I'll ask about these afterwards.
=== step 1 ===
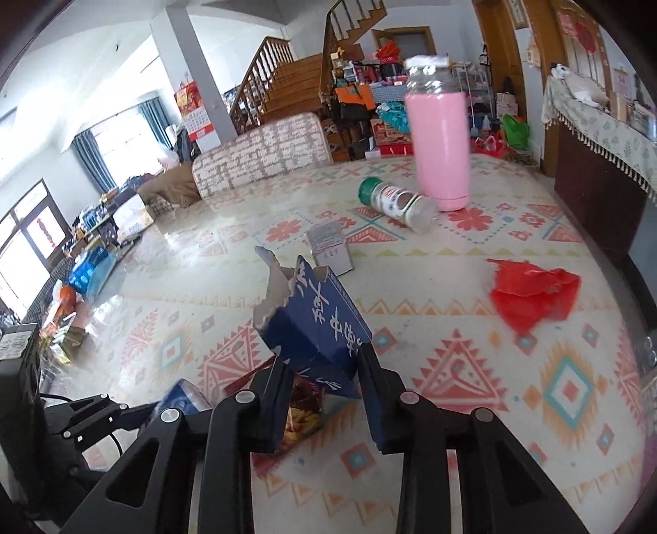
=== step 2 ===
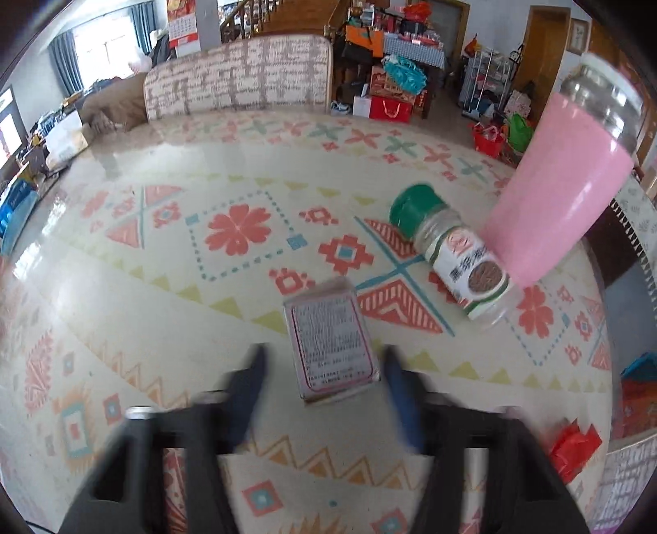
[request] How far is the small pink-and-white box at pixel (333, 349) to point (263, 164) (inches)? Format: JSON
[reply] {"estimate_in": 8.3}
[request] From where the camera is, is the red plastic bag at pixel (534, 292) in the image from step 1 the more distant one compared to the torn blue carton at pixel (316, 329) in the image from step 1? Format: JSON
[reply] {"estimate": true}
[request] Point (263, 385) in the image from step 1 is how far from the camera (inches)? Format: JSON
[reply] {"estimate_in": 3.5}
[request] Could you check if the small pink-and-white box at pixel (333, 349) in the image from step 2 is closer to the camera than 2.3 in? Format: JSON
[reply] {"estimate": false}
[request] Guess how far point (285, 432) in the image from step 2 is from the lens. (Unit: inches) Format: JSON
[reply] {"estimate_in": 4.6}
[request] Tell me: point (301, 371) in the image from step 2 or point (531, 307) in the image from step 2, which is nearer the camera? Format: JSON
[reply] {"estimate": "point (301, 371) in the image from step 2"}
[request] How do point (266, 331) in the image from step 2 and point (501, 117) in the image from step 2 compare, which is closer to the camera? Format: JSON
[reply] {"estimate": "point (266, 331) in the image from step 2"}
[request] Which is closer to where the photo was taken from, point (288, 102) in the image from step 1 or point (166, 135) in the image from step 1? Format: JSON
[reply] {"estimate": "point (288, 102) in the image from step 1"}
